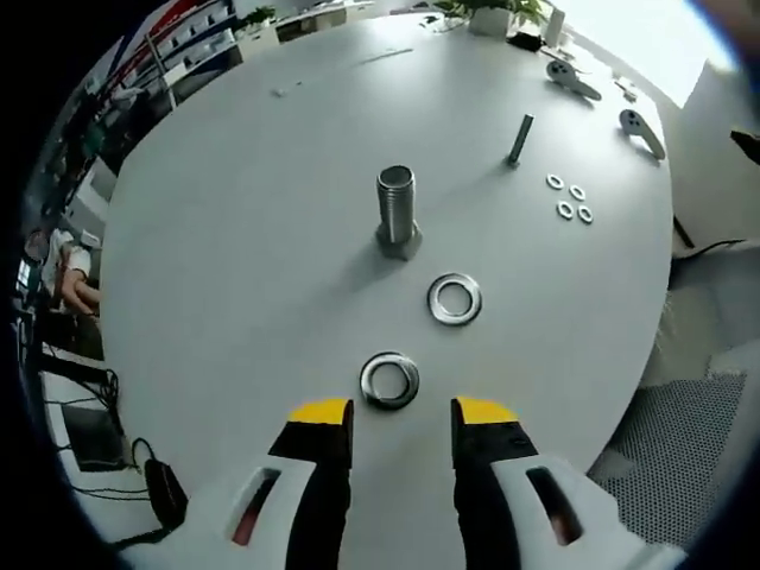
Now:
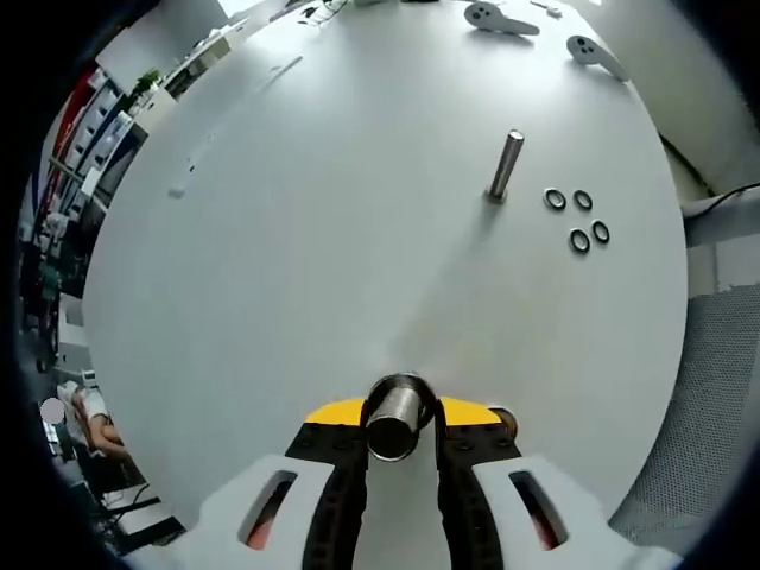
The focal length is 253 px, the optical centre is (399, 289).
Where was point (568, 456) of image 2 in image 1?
[524, 371]
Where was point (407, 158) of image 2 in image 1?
[461, 127]
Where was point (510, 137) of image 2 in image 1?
[525, 116]
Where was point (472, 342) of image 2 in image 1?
[464, 227]
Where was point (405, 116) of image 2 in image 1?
[470, 108]
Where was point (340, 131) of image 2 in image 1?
[423, 100]
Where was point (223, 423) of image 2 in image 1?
[231, 235]
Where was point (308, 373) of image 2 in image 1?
[334, 208]
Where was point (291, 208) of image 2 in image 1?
[372, 124]
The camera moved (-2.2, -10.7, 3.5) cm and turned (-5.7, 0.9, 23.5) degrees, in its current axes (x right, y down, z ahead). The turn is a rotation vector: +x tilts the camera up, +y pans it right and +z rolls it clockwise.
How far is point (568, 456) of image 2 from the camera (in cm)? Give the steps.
Same point in image 1: (524, 371)
Lens distortion: too large to triangulate
Depth by eye ≈ 11.1 cm
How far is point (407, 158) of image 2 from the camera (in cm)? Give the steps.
Same point in image 1: (461, 127)
Lens distortion: too large to triangulate
Depth by eye ≈ 16.9 cm
